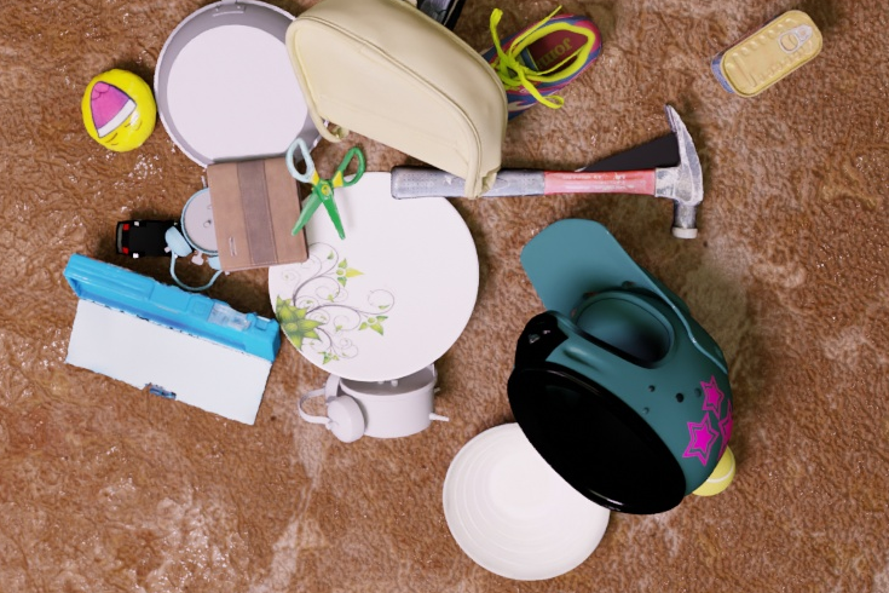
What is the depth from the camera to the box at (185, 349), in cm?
126.7
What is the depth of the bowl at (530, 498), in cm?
121.8
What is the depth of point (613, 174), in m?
1.164
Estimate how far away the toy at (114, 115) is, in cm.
124.9
